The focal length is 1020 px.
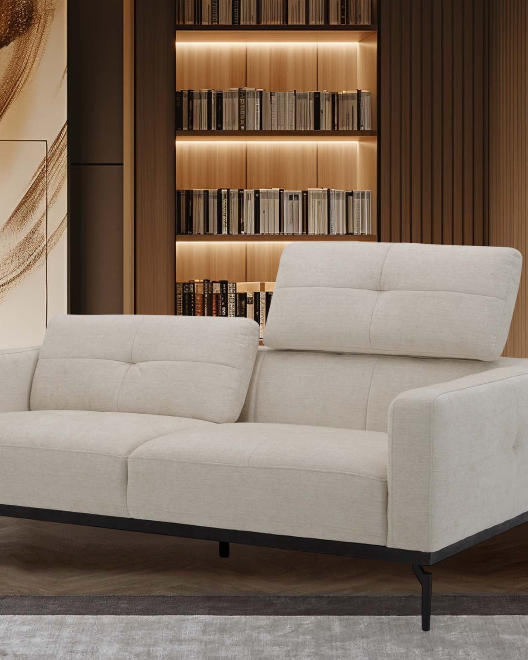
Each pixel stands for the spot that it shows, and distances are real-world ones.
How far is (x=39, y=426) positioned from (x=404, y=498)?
46.6 inches

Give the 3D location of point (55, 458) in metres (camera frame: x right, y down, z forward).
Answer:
(-0.62, 0.38, 3.02)

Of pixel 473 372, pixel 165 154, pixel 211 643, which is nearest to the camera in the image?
pixel 211 643

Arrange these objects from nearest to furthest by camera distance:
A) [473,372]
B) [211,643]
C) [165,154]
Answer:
[211,643] → [473,372] → [165,154]

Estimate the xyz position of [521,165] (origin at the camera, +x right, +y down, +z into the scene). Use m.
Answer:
(1.13, -0.72, 4.48)

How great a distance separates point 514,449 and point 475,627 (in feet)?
1.70

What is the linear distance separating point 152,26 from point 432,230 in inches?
65.0

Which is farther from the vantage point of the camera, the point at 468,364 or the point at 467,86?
the point at 467,86

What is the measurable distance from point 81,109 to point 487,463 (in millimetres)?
3279

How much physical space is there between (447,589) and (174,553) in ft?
2.95

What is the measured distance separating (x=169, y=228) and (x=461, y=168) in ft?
4.70

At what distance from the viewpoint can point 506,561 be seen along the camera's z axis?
3.20m

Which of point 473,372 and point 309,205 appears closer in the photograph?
point 473,372

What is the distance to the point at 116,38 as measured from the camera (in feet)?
17.1

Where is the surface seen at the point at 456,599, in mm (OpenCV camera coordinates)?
(524, 734, 2824)

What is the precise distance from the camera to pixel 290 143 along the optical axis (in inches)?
204

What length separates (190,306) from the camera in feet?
16.3

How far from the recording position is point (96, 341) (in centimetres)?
357

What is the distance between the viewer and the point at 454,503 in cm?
263

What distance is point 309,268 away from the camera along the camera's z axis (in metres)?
3.43

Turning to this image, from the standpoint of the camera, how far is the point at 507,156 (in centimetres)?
464

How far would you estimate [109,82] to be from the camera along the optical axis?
5.24 m

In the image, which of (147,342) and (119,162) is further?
(119,162)
